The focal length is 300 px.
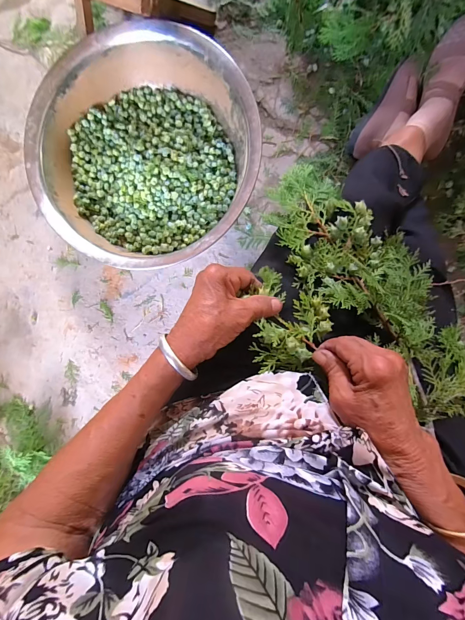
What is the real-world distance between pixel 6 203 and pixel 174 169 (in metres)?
0.49

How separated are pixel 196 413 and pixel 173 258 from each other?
1.203 feet

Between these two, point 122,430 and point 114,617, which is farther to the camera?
point 122,430

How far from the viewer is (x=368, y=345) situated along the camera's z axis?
0.27 m

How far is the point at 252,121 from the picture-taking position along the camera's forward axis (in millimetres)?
559

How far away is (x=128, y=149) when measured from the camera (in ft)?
2.11

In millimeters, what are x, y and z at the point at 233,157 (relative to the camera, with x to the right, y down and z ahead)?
(3, -341, 671)

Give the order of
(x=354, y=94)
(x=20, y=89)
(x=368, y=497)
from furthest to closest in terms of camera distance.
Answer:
(x=20, y=89) → (x=354, y=94) → (x=368, y=497)

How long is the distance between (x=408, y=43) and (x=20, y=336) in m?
1.08

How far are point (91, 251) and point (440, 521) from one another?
631mm

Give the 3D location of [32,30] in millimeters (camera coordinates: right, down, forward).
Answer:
(-502, -704, 755)

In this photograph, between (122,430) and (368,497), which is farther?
(122,430)

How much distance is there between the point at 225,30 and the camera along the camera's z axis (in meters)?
0.72

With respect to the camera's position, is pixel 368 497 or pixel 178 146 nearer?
pixel 368 497

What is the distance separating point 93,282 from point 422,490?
0.74 meters

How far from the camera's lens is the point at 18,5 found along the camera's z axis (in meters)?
0.77

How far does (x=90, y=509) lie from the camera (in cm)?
26.0

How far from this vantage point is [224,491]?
18.2cm

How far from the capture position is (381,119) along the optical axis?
625 mm

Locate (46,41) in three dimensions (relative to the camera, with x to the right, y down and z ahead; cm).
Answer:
(-45.1, -65.2, 72.8)

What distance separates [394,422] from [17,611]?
26.7cm

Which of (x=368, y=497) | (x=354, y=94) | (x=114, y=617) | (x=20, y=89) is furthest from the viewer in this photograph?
(x=20, y=89)

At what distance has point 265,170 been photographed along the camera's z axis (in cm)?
69.9
